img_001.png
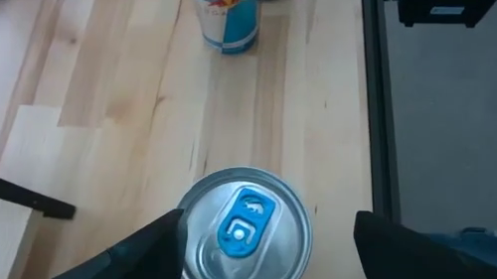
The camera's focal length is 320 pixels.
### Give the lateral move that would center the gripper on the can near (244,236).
Close to 0.009 m to the left.

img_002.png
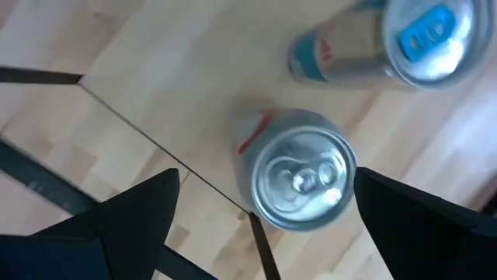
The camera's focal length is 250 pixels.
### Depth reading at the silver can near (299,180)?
Roughly 0.125 m.

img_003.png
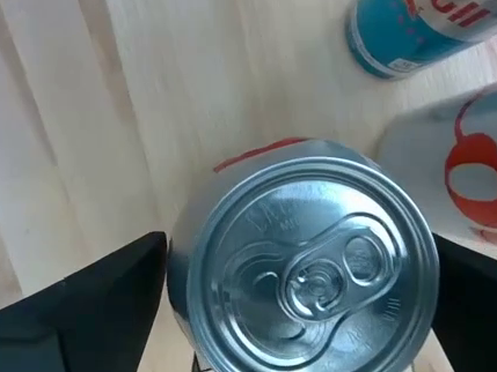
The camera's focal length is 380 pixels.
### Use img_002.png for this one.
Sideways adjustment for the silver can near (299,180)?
Just about 0.015 m to the right.

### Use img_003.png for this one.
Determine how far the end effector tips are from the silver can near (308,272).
0.029 m in a straight line.

